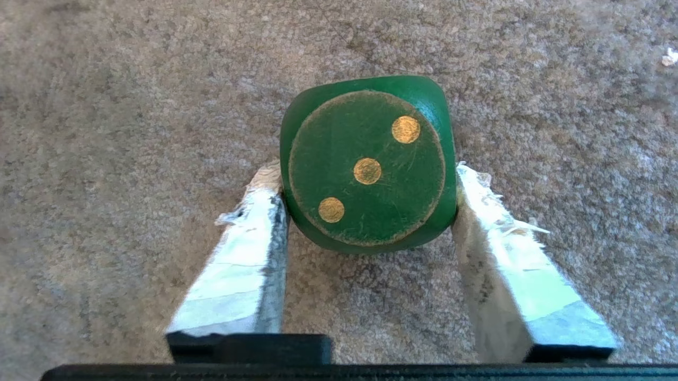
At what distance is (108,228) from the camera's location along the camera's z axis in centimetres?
18.1

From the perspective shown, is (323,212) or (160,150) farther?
(160,150)

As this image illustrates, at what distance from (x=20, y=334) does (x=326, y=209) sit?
216mm

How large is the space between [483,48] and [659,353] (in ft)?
0.51

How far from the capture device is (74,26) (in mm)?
169

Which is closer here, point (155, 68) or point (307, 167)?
point (307, 167)

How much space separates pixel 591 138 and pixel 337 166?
11.5cm

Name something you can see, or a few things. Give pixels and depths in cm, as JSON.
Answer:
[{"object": "dark green die", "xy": [368, 167], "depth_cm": 10.4}]

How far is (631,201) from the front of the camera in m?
0.14

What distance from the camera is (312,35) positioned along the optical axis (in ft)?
0.51

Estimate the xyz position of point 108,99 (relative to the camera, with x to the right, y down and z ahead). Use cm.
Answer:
(-11.7, -4.8, 17.2)

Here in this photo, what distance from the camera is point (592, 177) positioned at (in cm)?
14.6

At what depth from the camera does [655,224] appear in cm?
14.5

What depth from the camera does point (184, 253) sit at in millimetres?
177

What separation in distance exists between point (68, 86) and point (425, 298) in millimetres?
209

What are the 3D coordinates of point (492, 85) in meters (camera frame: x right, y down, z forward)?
(0.066, -0.047, 0.147)

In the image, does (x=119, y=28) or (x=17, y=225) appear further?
(x=17, y=225)

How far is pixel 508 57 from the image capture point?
0.473ft
